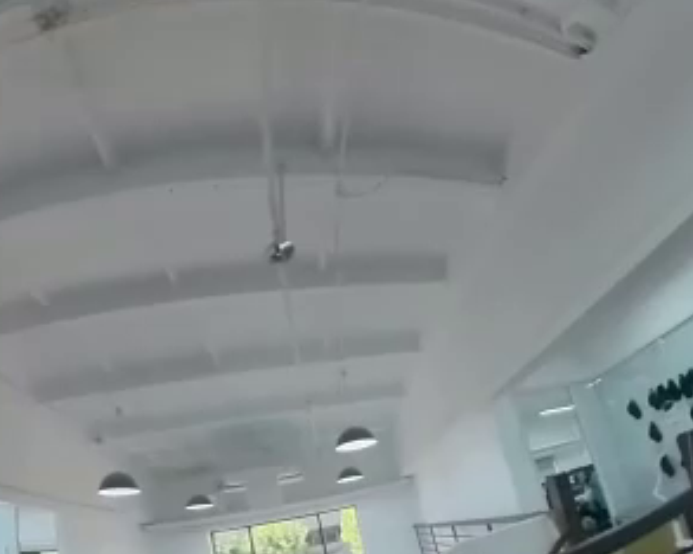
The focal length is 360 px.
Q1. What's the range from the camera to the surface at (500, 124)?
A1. ~256.8 cm

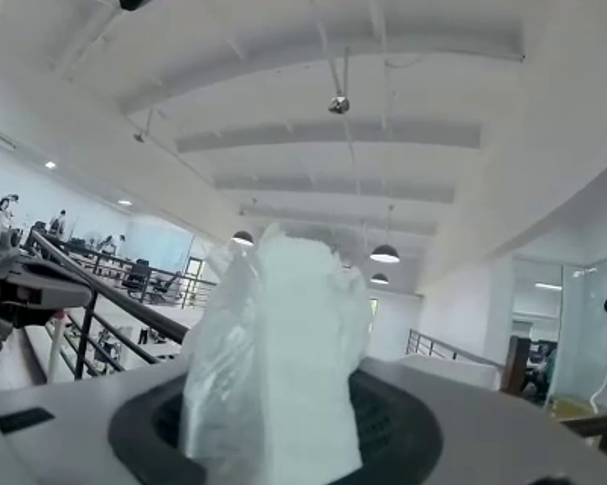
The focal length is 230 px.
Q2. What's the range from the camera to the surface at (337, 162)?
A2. ~399.8 cm

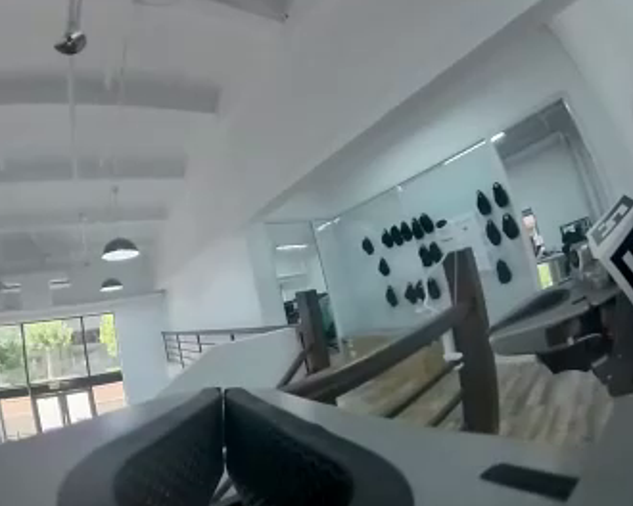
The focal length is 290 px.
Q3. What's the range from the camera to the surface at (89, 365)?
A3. ~499.0 cm

